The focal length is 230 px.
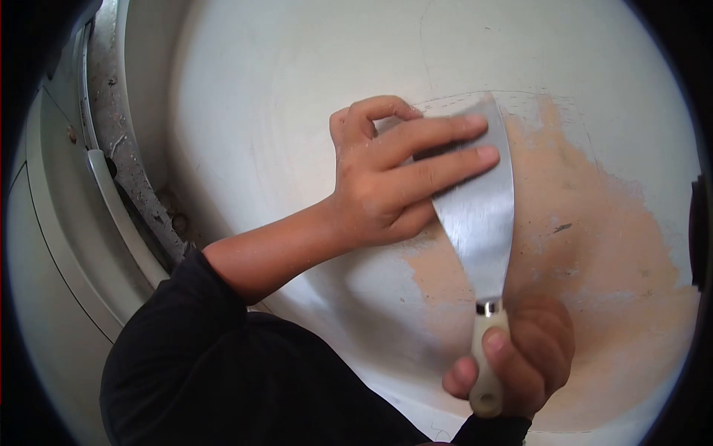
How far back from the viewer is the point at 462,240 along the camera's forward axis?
0.130 meters

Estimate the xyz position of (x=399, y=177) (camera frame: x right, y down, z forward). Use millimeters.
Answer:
(25, -33, 132)

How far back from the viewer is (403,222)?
161 millimetres

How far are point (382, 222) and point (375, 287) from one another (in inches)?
8.31

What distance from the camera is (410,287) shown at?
0.298 metres

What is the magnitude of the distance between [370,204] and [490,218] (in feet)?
0.245

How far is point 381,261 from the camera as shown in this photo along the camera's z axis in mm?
296

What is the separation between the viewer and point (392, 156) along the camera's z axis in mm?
134

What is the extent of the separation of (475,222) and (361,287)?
0.277 m

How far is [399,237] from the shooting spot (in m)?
0.167

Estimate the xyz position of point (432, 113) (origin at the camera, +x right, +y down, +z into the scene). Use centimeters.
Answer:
(5.3, -8.5, 14.1)

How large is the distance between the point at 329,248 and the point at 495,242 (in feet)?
0.466

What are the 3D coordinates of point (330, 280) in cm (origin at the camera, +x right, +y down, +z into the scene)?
(-5.1, 9.1, 42.6)

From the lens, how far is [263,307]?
3.932 ft

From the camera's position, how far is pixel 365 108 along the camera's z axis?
0.135m

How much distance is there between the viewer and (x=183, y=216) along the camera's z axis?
108.2 cm
